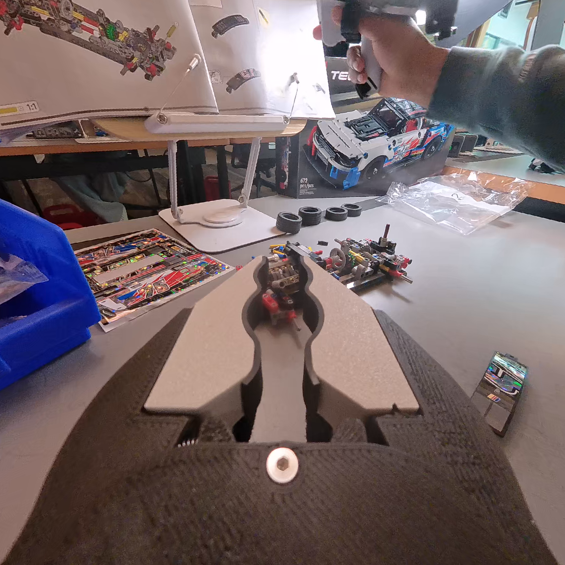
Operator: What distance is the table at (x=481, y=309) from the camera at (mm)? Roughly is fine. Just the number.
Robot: 295
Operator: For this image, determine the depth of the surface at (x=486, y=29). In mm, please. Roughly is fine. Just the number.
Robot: 4210
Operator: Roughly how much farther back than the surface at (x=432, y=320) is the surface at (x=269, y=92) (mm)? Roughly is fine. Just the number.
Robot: 122
